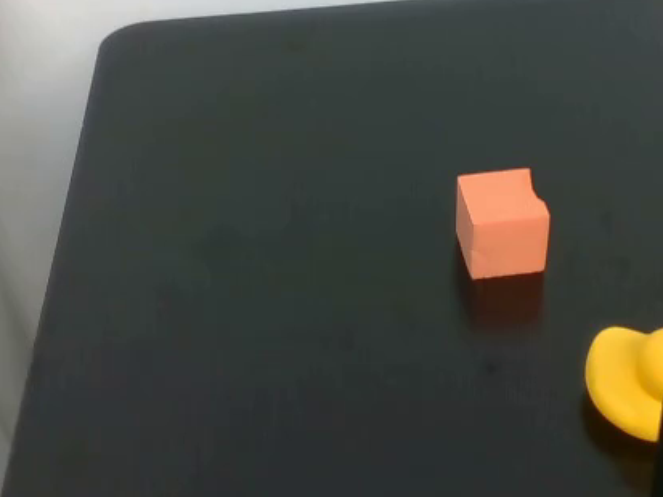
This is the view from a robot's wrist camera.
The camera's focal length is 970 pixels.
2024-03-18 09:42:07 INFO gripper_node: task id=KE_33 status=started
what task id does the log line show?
KE_33

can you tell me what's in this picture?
an orange cube with a small notch in it sits on a dark surface, with a rounded yellow object partly cut off at the right edge.

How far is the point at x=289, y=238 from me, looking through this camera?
About 51.5cm.

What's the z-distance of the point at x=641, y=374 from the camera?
The depth is 40.2cm.

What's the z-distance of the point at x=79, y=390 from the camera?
About 44.6cm.

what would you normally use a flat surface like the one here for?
it's normally used for setting things down on.

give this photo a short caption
orange cube and rounded yellow object

